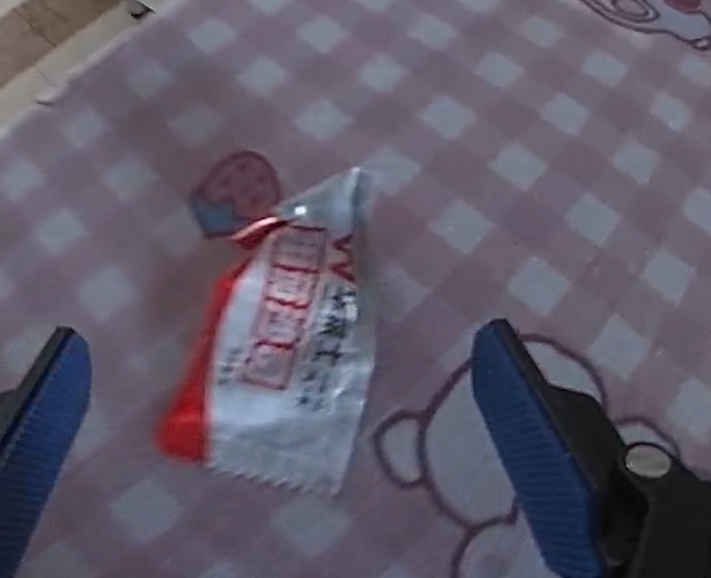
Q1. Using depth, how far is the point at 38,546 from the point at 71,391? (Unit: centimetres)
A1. I'd say 4.5 cm.

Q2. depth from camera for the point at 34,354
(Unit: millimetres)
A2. Roughly 139 mm.

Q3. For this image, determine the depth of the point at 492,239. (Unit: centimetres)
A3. About 15.0 cm.

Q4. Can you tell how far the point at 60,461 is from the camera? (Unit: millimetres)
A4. The camera is 98 mm from the point at 60,461.

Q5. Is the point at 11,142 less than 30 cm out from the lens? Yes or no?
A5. Yes

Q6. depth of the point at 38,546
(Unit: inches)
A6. 4.7 in, roughly.

